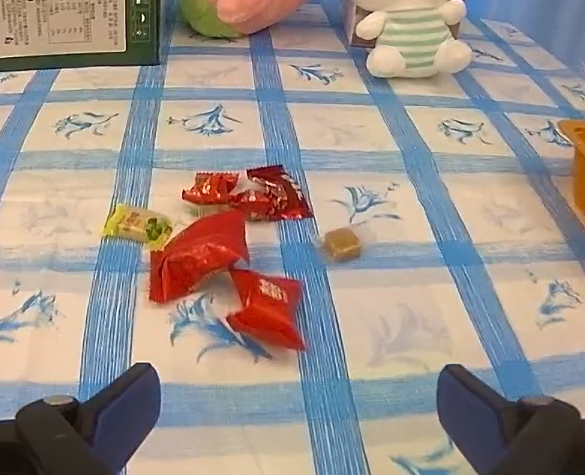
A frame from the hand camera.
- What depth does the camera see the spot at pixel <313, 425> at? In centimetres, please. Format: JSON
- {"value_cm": 28.7}
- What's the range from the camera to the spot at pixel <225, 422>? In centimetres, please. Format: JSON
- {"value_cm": 28.4}
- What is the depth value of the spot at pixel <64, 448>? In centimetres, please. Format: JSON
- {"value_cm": 7.8}
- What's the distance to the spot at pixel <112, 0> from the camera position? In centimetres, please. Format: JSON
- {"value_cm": 52.6}
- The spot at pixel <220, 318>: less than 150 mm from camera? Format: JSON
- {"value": false}
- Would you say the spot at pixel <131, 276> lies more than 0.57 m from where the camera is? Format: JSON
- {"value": false}
